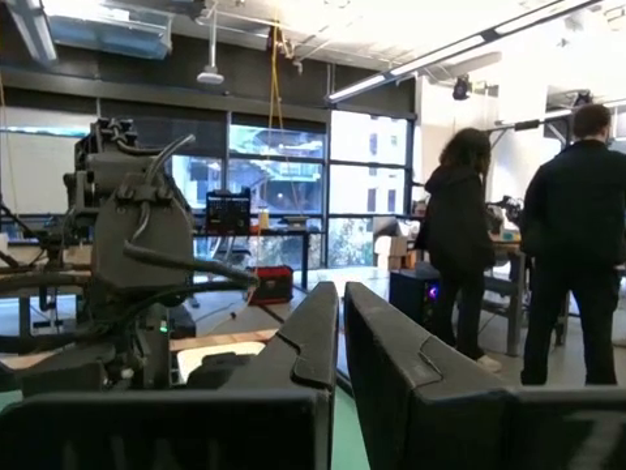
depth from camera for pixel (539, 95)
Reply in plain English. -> From the lens, pixel (539, 95) is about 471.2 cm away.
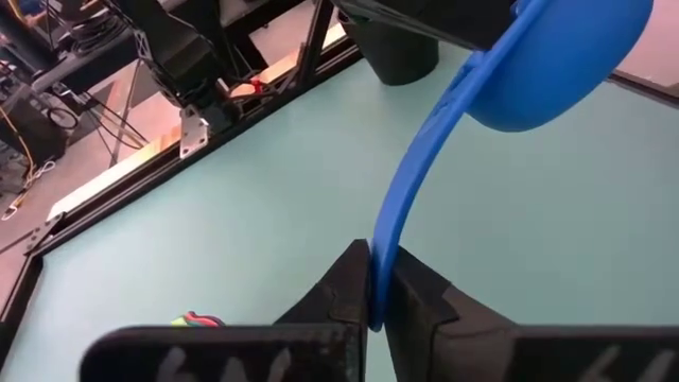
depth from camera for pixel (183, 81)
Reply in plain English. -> From the lens, pixel (183, 81) is about 44.1 cm away.
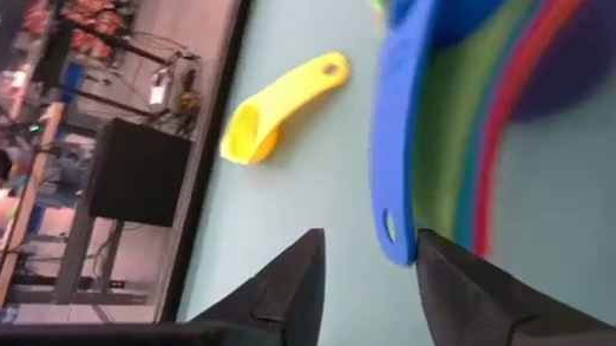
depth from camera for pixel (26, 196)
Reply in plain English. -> From the lens, pixel (26, 196) is about 250.8 cm away.
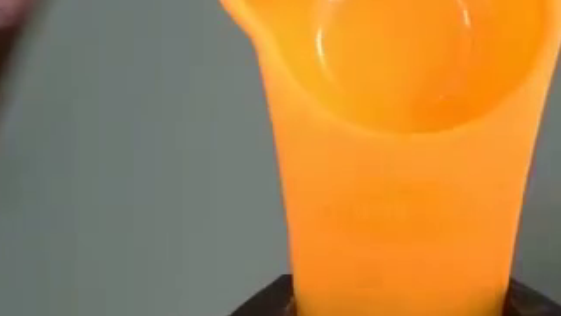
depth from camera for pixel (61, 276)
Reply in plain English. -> From the lens, pixel (61, 276) is about 35.4 cm away.
